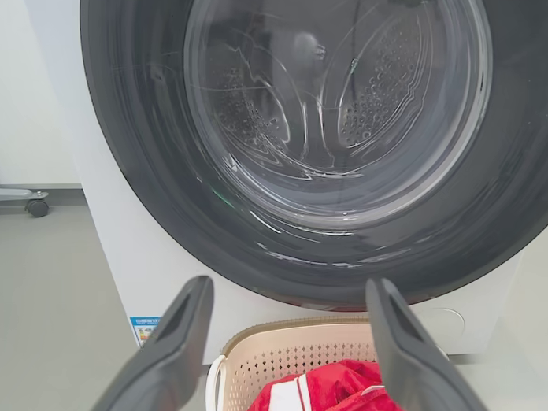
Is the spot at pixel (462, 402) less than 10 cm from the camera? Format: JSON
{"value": true}
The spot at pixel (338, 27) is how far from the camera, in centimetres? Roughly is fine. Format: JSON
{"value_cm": 42}
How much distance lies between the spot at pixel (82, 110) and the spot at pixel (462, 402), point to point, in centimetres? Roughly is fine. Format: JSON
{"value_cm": 46}
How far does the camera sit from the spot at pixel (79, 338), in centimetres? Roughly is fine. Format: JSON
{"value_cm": 72}
